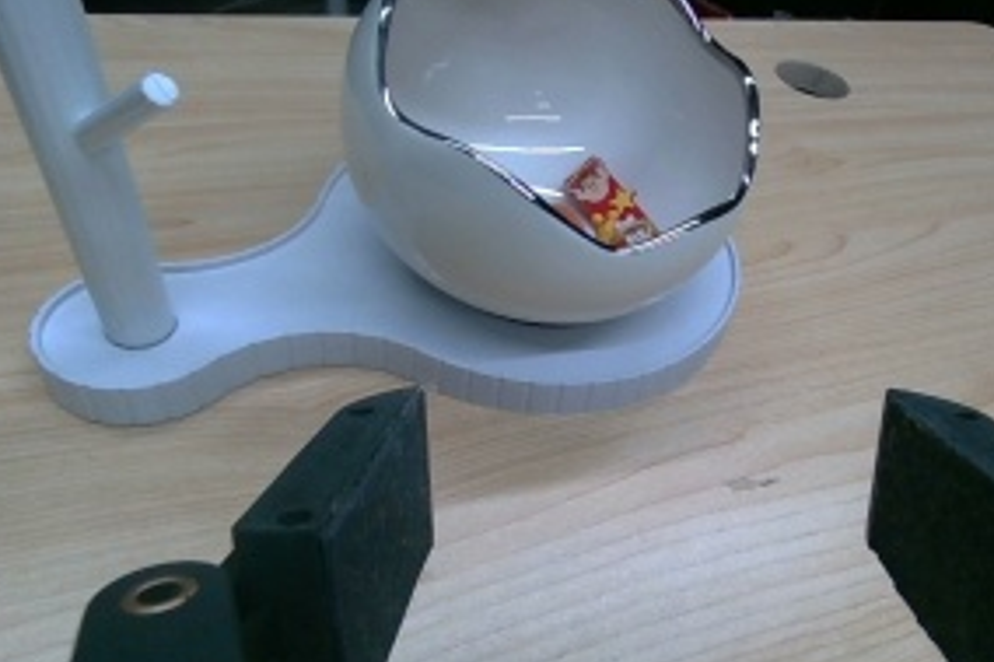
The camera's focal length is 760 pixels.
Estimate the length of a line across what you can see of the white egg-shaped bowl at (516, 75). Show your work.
Actual size ≈ 12.9 cm
Opposite edges: (348, 150), (757, 150)
Apparent size = 757 - 348 = 409 px
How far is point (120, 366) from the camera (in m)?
0.222
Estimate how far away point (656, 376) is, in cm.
26.5
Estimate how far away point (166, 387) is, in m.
0.221
